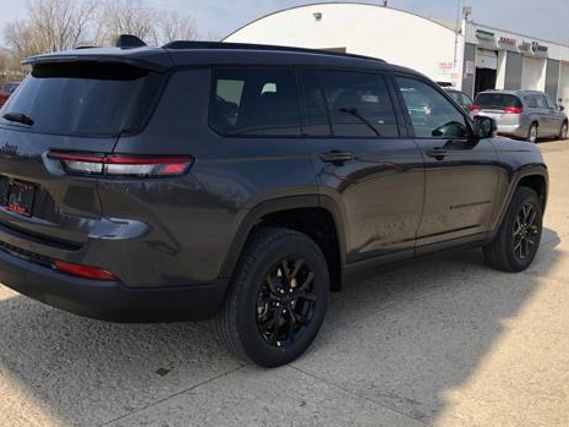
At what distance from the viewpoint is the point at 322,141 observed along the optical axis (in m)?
3.70

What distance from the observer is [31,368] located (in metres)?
3.46

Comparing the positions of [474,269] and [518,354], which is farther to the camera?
[474,269]

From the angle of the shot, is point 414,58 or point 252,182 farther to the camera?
point 414,58

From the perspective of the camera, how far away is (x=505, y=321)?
4511mm

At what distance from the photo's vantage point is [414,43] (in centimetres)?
3132

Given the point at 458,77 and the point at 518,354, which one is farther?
the point at 458,77

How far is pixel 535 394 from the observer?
3452 millimetres

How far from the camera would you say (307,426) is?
3.03 meters

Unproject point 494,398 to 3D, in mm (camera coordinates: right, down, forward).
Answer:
(1128, 989, 3391)

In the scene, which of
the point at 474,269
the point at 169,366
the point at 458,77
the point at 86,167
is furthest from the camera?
the point at 458,77

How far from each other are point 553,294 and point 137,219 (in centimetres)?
380

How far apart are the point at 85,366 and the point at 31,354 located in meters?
0.39

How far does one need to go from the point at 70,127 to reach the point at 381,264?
224cm

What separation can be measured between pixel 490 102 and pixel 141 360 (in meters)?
18.5

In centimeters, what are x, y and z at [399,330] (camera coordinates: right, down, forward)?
(78, 80, 424)

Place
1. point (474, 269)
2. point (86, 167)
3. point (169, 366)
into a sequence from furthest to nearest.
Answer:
point (474, 269), point (169, 366), point (86, 167)

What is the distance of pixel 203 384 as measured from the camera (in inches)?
133

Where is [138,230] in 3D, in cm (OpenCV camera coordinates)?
(-69, 8, 286)

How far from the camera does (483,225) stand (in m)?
5.24

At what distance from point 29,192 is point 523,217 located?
4.39 metres

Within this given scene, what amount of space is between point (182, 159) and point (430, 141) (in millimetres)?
2254

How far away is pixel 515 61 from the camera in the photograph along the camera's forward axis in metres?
35.8
